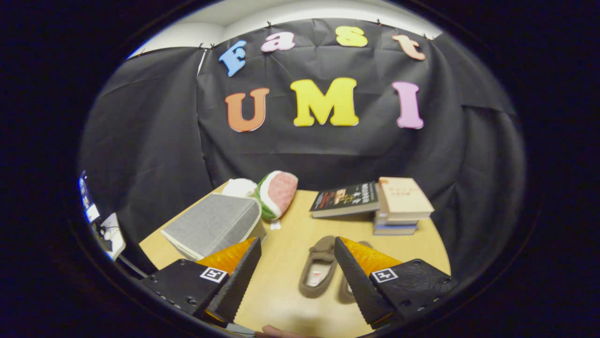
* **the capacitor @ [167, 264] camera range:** Can't see any capacitor
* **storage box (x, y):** [213, 224]
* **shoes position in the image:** [323, 272]
